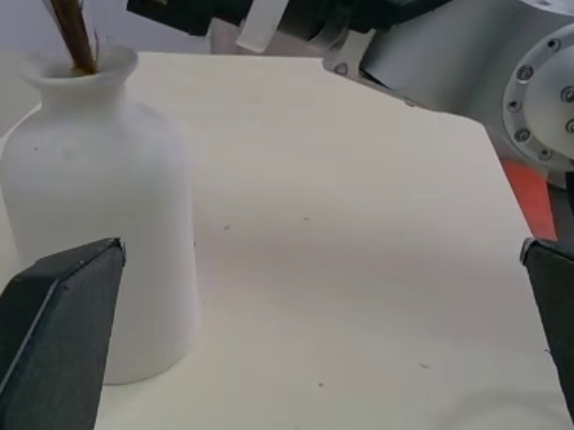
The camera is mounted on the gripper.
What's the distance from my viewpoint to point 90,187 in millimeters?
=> 222 mm
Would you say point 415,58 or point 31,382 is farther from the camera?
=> Point 415,58
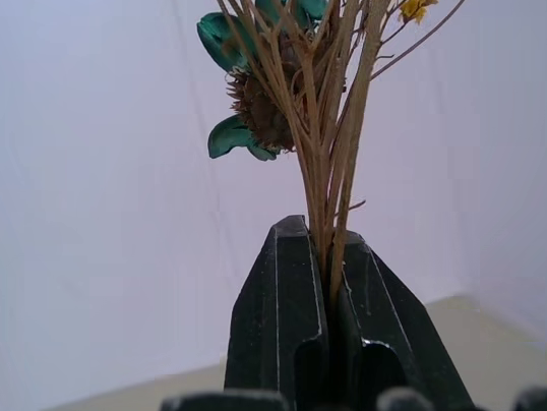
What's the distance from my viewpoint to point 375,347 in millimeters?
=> 61 mm
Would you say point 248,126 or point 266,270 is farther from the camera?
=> Point 248,126
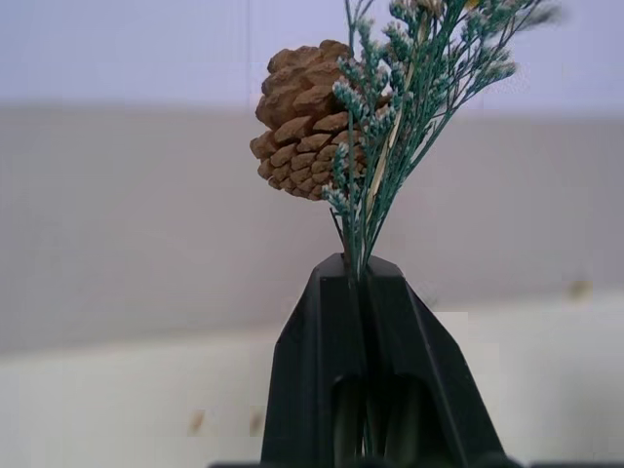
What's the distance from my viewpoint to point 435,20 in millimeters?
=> 96 mm
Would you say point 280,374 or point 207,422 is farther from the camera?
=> Point 207,422
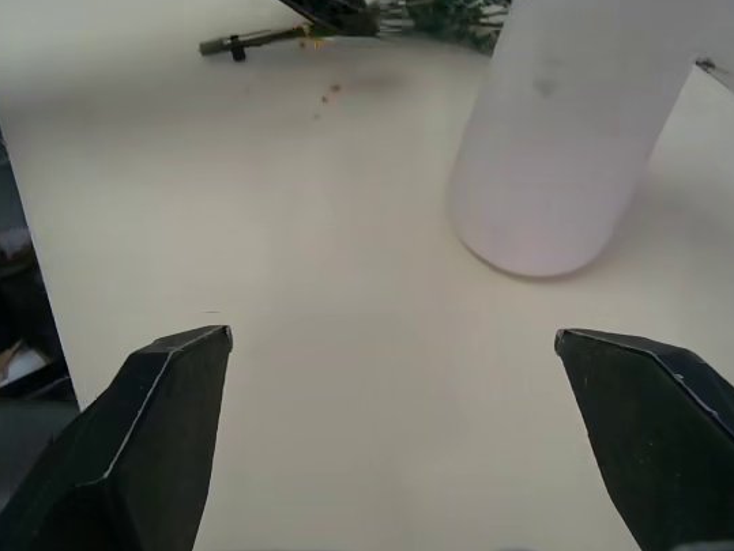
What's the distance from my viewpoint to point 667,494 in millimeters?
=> 71 mm
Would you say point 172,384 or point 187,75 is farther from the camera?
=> Point 187,75
